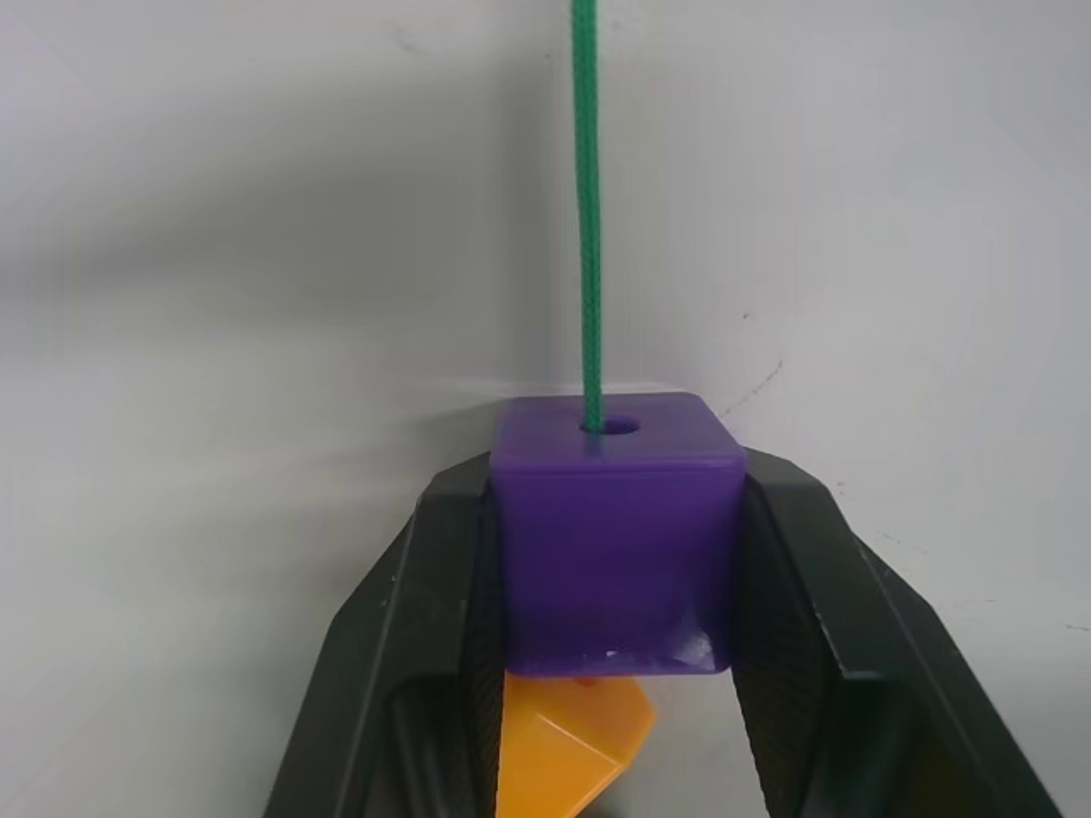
the small purple plastic cube at (619,532) width (real) (mm): 27
camera-to-orange-yellow plastic block at (573,745) distance (mm): 95
